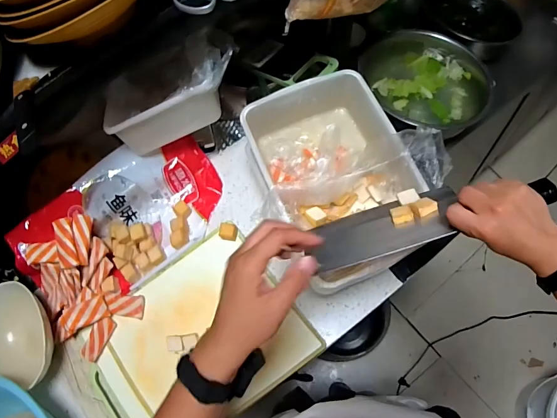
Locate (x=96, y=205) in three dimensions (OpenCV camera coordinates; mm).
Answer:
(-328, -4, 640)

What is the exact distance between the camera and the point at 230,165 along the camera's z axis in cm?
73.4

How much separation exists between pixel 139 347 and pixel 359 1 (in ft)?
2.241

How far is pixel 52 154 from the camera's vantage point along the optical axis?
63.6 cm

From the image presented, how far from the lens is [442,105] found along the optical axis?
78.0cm

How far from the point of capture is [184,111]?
0.596 m

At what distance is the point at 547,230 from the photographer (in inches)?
12.72

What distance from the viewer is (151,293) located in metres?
0.629

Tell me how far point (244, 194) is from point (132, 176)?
0.685ft

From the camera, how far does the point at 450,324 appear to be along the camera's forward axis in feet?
4.819

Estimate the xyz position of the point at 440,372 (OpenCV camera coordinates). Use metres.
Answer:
(0.560, 0.599, 1.223)

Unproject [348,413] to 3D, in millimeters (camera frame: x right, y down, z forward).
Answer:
(72, 239, 404)

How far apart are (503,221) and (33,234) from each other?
71.2 centimetres

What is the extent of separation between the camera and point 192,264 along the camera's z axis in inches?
25.14

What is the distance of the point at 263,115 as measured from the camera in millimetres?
573

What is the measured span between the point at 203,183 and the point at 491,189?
0.503 m
